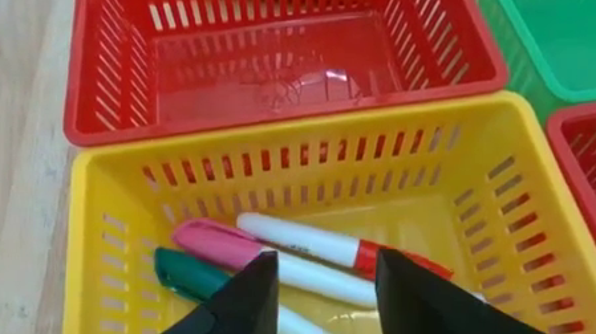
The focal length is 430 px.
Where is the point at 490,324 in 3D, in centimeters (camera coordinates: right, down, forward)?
(3.0, 2.5, 6.7)

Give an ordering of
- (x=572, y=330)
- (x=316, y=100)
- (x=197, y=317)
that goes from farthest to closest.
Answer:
(x=316, y=100), (x=572, y=330), (x=197, y=317)

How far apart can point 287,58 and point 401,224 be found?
0.344 ft

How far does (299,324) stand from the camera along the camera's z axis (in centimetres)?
15.8

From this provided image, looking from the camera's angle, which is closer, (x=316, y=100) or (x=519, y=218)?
(x=519, y=218)

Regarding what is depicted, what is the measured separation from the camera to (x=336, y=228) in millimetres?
184

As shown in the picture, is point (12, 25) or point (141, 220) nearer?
point (141, 220)

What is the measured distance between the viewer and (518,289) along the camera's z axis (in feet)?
0.496

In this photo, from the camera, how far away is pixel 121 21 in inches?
7.89

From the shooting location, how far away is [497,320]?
0.227ft

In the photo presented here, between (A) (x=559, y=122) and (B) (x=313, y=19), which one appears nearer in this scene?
(A) (x=559, y=122)

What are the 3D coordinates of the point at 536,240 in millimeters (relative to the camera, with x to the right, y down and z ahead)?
(78, 24, 143)

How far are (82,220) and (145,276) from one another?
39mm

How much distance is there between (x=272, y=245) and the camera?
0.576 ft

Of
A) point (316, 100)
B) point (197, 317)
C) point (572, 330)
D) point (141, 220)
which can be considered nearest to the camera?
point (197, 317)

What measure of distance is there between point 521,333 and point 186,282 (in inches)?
4.97

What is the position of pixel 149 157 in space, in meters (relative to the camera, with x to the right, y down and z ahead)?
(-0.050, -0.003, 0.143)

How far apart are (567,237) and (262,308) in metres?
0.103

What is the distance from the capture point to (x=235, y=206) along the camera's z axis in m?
0.176

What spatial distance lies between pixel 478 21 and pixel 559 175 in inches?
2.54

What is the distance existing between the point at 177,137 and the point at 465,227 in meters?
0.120

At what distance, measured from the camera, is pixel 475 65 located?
164mm

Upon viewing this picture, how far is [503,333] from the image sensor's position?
6.4cm
